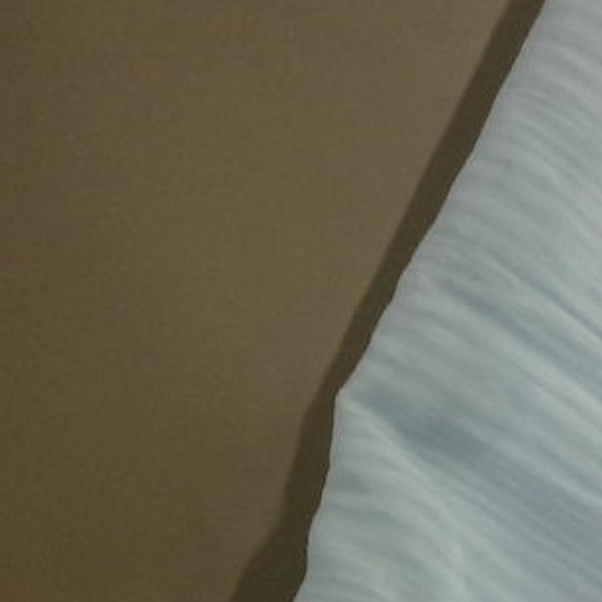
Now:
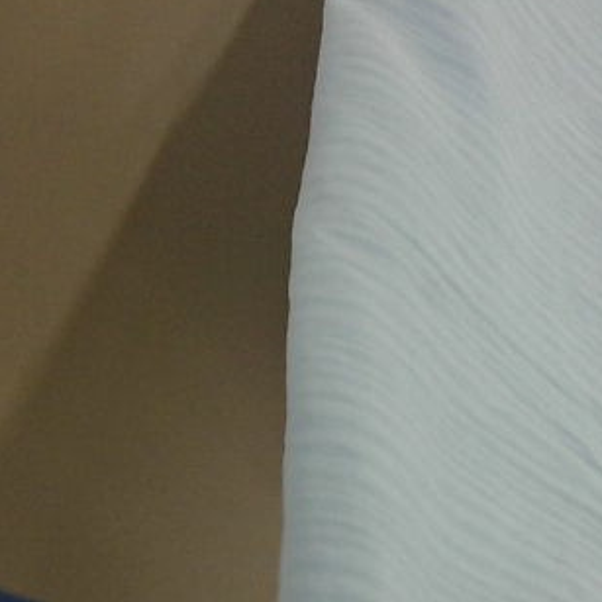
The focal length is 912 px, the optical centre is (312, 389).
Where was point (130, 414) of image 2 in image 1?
out of view
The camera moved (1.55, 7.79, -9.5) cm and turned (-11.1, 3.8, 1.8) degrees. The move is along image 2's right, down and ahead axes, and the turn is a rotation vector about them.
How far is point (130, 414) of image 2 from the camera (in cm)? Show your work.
Same point in image 1: out of view, so can't triangulate
Estimated depth ~ 28.9 cm
